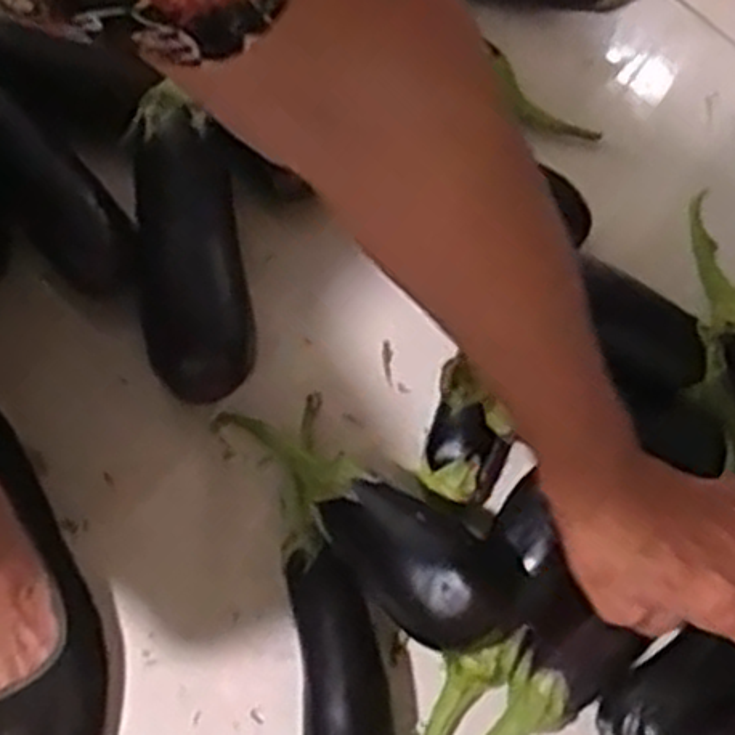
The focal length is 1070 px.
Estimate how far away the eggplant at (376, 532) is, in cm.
58.5
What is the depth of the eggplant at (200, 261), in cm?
64.6
